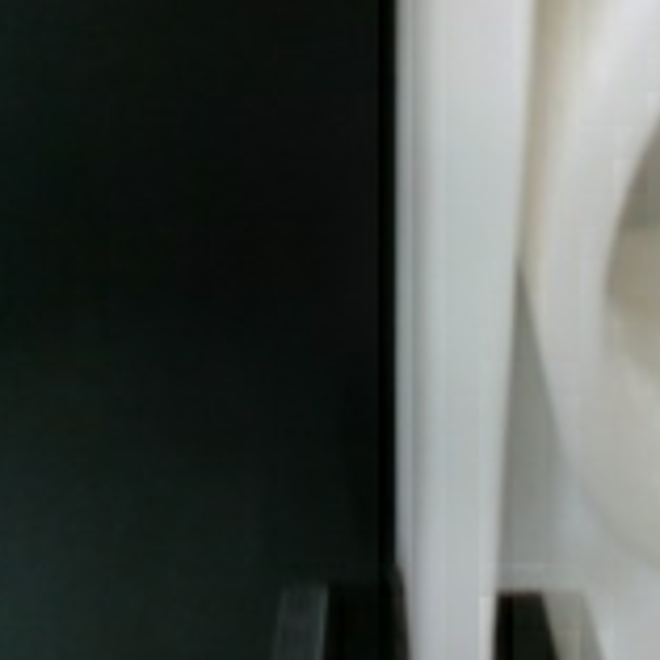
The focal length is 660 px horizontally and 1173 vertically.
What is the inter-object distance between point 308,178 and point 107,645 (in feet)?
0.169

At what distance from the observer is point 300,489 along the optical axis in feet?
0.312

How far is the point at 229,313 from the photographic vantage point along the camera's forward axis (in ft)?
0.280

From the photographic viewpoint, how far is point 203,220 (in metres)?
0.081

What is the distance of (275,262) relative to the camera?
8.4cm

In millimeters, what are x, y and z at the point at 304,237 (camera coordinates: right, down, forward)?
(-3, -6, 83)

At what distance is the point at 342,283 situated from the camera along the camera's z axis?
0.085 m

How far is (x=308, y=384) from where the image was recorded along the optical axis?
9.0cm

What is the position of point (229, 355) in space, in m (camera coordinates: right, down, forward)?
(-0.013, 0.002, 0.087)

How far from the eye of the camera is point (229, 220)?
8.2cm

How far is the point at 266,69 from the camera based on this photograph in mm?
76

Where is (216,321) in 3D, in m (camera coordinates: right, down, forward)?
(-0.014, -0.001, 0.086)

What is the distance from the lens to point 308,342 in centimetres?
8.7
